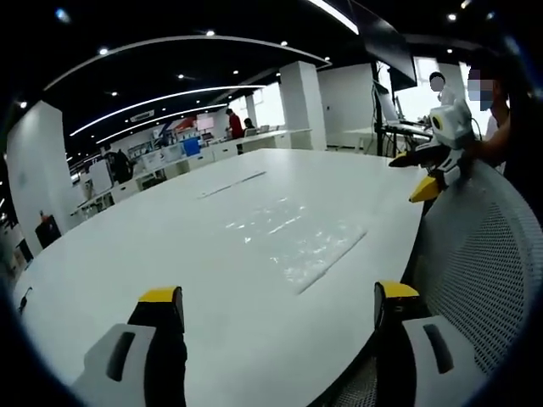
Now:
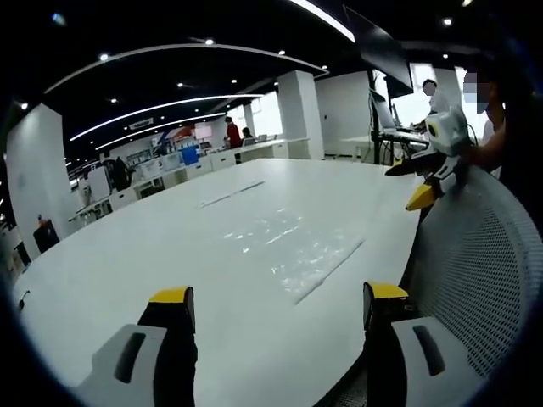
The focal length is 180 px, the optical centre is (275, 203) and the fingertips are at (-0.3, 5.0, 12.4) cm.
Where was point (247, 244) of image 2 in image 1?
[249, 233]
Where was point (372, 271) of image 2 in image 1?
[374, 262]
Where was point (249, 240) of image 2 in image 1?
[252, 229]
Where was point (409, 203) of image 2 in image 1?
[412, 195]
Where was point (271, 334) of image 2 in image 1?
[272, 326]
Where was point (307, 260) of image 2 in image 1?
[310, 250]
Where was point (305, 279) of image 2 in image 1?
[308, 268]
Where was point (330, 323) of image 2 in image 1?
[333, 314]
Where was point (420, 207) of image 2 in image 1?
[423, 199]
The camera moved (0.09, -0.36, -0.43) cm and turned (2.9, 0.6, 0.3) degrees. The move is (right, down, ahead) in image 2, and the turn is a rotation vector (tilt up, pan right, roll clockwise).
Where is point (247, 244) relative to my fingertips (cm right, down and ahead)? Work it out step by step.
Same point in image 1: (249, 233)
Lens distortion: small
With the camera's turn undone = (249, 233) rotated by (-2.9, -0.6, -0.3) degrees = (247, 243)
Parallax in y = 243 - 244 = -1 px, too small to triangulate
Depth ≈ 34.8 cm
Right of the camera ≈ -5.6 cm
Down from the camera ≈ 8.1 cm
From the fingertips = (right, down, depth) - fingertips = (-5.6, 8.1, 34.8) - (-0.3, 5.0, 12.4) = (-5.3, 3.1, 22.4) cm
Is that point where the fingertips would close? no
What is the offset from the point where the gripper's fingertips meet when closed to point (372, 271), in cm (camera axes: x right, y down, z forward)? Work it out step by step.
Same point in image 1: (374, 262)
Lens distortion: too large to triangulate
Depth ≈ 22.4 cm
Right of the camera ≈ 14.2 cm
Down from the camera ≈ 10.0 cm
From the fingertips = (right, down, depth) - fingertips = (14.2, 10.0, 22.4) - (-0.3, 5.0, 12.4) = (14.5, 5.0, 10.0) cm
Is that point where the fingertips would close? no
